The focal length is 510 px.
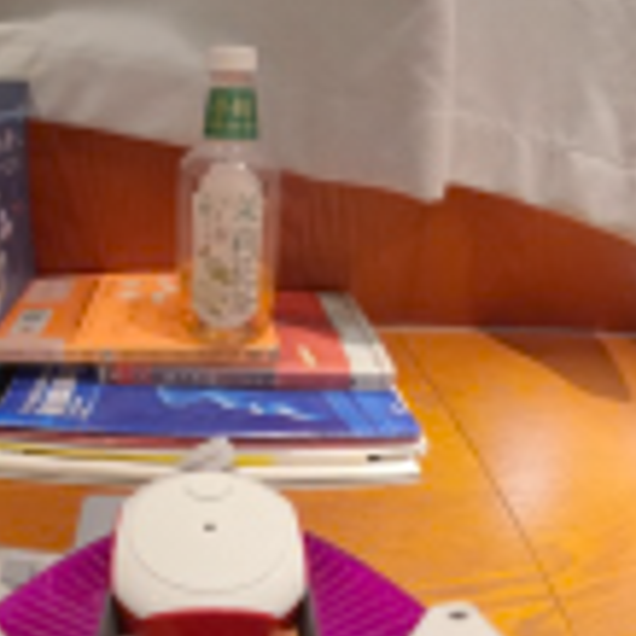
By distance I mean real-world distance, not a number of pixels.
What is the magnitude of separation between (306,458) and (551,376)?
311 millimetres

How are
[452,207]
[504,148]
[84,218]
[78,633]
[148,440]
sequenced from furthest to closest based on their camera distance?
[452,207], [504,148], [84,218], [148,440], [78,633]

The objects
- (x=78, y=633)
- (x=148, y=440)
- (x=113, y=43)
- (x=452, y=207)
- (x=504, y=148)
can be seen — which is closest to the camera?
(x=78, y=633)

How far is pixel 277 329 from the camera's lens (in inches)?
16.20

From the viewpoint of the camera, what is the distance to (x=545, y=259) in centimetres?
55.1

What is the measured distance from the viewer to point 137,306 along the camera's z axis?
39.0cm

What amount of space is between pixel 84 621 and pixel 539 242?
1.859 feet

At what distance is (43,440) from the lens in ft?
0.91

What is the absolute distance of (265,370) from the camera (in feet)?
1.17

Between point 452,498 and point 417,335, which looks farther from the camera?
point 417,335

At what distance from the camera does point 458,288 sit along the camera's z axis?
1.769ft

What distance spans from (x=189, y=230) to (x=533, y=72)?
0.37 metres

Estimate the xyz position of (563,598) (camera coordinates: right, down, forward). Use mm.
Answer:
(158, 159, 242)

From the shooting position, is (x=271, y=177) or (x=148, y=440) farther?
(x=271, y=177)

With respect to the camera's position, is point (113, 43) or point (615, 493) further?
point (113, 43)

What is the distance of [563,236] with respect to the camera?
0.54m

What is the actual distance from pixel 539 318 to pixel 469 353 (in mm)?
141

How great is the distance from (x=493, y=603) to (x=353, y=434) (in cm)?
14.4

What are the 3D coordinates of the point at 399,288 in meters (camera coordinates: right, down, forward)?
(0.086, -0.030, 0.524)

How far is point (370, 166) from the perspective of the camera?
0.35 m

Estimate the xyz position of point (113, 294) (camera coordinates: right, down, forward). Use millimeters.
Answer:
(-169, -21, 404)

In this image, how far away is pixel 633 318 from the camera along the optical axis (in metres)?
0.62

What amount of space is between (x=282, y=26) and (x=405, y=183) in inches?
6.45
